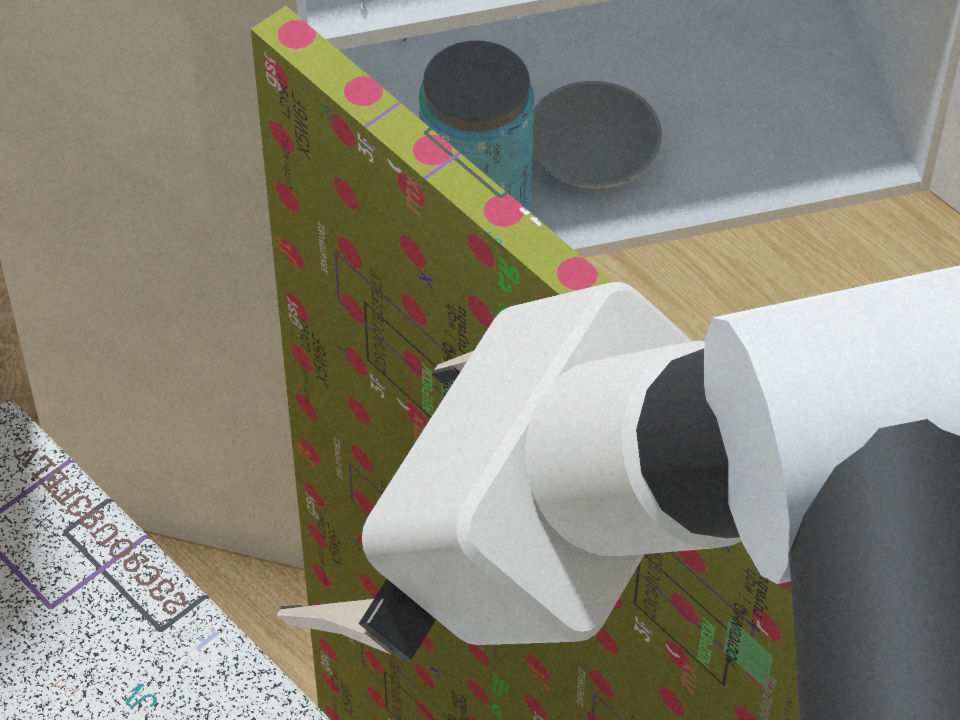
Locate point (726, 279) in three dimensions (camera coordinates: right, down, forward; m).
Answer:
(0.186, -0.061, 2.018)

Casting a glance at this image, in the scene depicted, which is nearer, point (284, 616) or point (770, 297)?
point (284, 616)

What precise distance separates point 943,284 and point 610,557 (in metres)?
0.155

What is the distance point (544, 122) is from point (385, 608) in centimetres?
131.3

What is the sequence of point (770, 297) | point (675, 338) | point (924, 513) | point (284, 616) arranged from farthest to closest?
point (770, 297)
point (284, 616)
point (675, 338)
point (924, 513)

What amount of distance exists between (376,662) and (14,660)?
1.523 ft

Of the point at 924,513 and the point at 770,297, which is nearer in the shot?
the point at 924,513

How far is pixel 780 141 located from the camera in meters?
2.077

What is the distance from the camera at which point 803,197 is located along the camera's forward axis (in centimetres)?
204.6

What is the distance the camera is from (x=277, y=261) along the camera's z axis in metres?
1.293

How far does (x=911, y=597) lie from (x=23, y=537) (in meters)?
0.618

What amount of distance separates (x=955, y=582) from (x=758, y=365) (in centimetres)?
6.9

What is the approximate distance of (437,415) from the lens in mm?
789

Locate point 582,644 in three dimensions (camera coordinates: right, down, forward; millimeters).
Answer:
(49, 136, 1280)

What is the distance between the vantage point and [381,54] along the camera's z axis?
2.126 metres

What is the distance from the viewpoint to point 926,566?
58.8 centimetres

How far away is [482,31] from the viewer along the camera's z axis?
2.140 m

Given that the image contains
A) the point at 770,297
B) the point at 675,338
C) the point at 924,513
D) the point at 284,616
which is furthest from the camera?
the point at 770,297

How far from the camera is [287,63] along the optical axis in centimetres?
115.0

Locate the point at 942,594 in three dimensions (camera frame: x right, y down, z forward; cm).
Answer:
(10.1, 5.1, 58.3)

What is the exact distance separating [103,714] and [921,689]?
1.890 feet

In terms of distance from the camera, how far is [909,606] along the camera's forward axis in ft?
1.905
